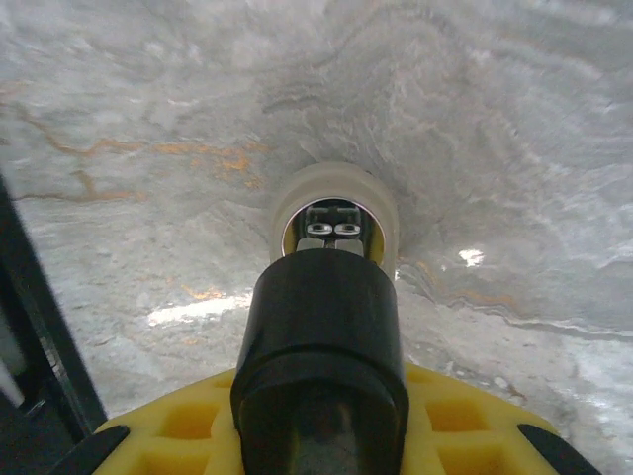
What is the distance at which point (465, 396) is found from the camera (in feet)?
0.236

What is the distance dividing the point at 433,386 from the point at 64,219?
126mm

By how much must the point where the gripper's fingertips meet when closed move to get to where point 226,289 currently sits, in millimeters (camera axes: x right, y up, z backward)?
(-33, 17, -43)

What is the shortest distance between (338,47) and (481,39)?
0.039 m

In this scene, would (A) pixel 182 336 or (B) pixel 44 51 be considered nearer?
(B) pixel 44 51

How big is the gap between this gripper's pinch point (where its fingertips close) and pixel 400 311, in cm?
5.1

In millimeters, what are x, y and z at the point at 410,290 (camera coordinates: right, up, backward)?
(32, -18, -132)

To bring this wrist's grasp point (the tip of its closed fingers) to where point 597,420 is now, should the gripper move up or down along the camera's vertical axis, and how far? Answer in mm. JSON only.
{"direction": "down", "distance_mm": 35}

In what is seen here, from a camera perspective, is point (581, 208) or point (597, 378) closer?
point (581, 208)

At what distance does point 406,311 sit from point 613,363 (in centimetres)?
7.9

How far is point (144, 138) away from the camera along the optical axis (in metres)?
0.119

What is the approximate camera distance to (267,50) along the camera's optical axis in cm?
10.8

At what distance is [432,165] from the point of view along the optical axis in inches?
4.62

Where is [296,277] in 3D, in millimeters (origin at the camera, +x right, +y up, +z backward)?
(-4, -7, -71)

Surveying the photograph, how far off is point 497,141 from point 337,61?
0.052 m

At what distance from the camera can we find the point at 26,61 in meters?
0.113

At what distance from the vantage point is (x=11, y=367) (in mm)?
136

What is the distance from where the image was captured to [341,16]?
0.343 feet

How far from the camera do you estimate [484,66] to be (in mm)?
107

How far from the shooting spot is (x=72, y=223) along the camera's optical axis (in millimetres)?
130

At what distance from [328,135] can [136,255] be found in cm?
7.8

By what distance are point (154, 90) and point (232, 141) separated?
0.088ft

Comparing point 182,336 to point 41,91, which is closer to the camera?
point 41,91

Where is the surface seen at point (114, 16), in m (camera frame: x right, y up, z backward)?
(-0.057, 0.062, -0.107)

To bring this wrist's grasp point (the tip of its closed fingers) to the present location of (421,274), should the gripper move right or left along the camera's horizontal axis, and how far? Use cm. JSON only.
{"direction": "right", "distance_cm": 3.4}
